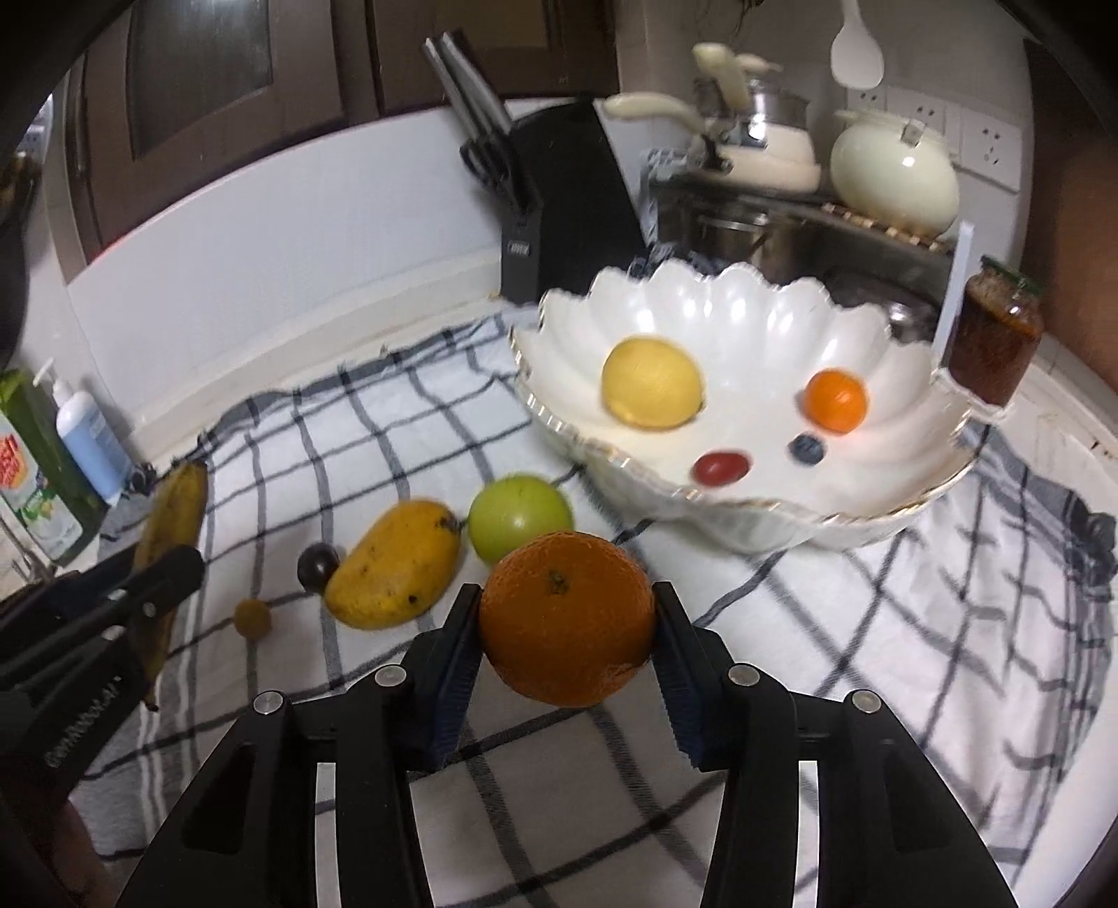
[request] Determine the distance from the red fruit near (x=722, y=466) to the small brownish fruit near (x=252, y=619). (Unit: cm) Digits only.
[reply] 26.3
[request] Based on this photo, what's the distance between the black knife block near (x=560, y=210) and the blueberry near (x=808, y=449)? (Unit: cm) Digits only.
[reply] 31.9
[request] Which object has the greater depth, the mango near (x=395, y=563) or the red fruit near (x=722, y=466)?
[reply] red fruit
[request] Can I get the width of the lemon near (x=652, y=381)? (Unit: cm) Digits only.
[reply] 6.1
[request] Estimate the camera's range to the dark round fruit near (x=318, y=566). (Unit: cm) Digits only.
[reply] 19.5
